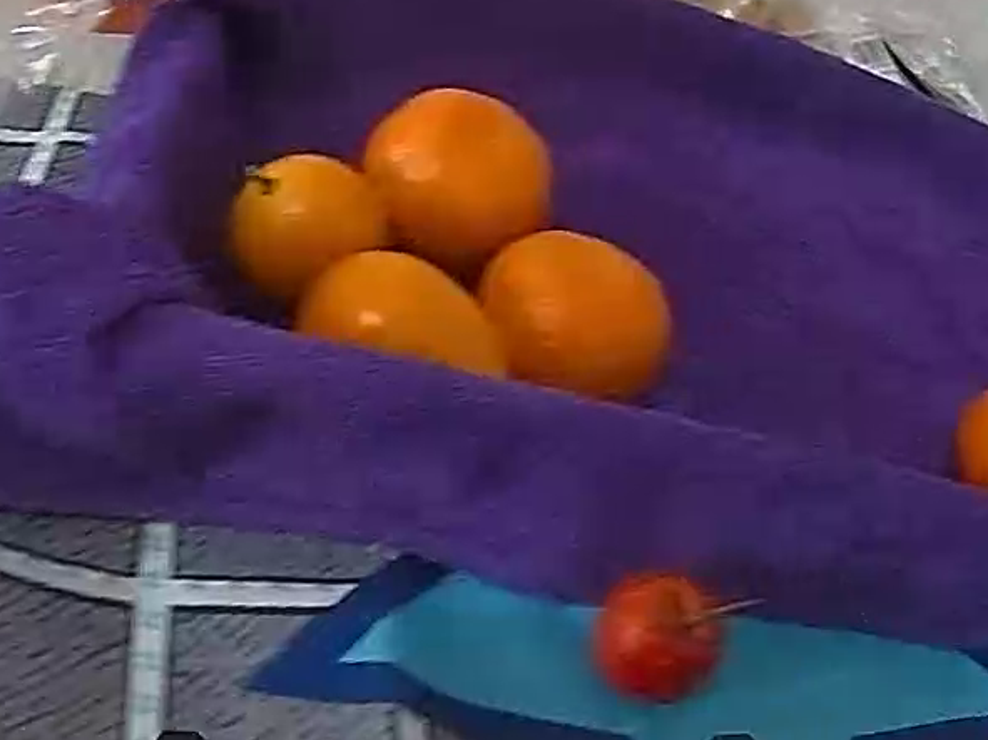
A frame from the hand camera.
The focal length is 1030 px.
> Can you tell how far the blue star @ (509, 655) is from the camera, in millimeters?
About 176 mm.
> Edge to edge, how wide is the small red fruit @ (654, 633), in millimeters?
About 22 mm.
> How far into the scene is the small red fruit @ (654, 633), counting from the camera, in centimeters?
About 16.8 cm.
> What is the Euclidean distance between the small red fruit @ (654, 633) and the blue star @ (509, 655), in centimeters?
About 2.6 cm.
